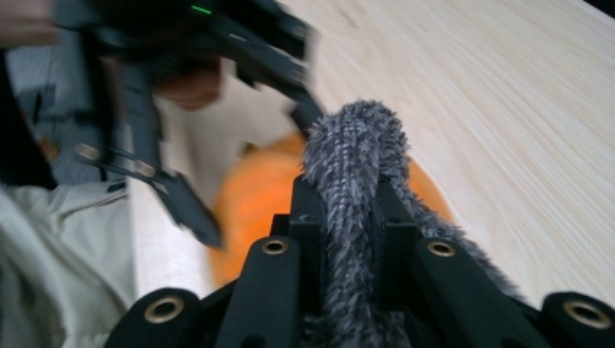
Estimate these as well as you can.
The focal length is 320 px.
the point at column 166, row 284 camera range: 19.6 cm.
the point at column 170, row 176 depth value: 13.0 cm.
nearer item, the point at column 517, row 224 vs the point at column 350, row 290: The point at column 350, row 290.
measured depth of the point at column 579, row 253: 22.1 cm.
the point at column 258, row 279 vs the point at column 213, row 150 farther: The point at column 213, row 150.
